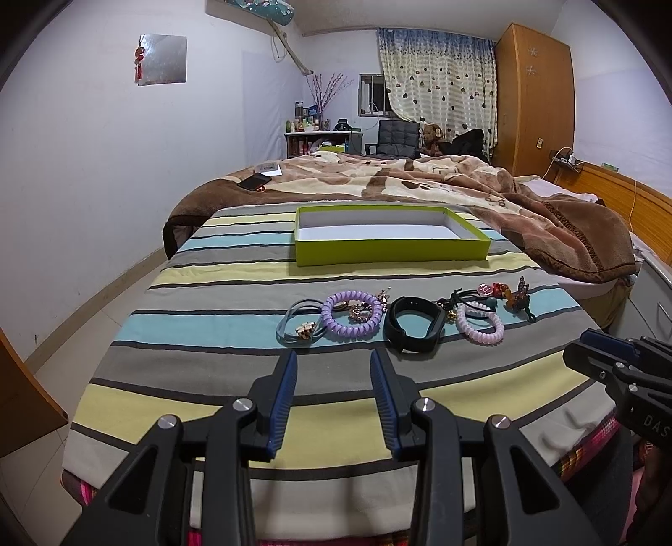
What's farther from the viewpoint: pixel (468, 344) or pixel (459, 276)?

Pixel (459, 276)

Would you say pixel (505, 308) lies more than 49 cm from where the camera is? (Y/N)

N

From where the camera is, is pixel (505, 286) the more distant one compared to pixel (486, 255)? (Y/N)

N

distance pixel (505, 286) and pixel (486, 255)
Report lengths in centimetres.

8.8 cm

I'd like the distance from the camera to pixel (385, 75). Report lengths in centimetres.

199.9 cm

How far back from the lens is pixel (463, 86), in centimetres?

179.3 cm

